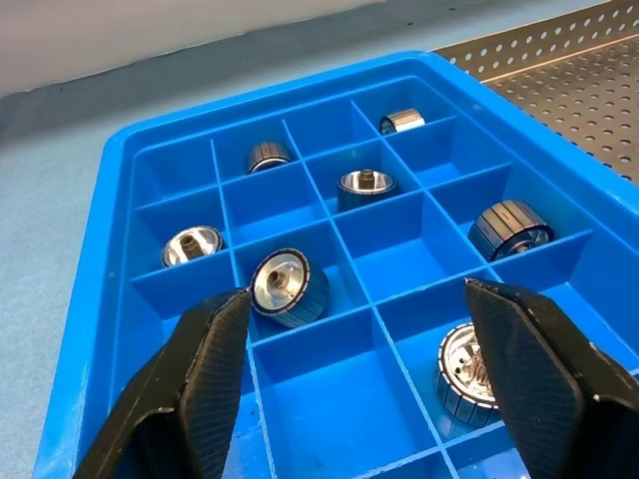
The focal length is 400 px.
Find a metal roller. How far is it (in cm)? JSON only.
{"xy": [290, 286], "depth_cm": 19.1}
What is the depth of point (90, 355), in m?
0.145
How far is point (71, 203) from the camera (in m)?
0.324
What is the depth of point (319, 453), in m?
0.163
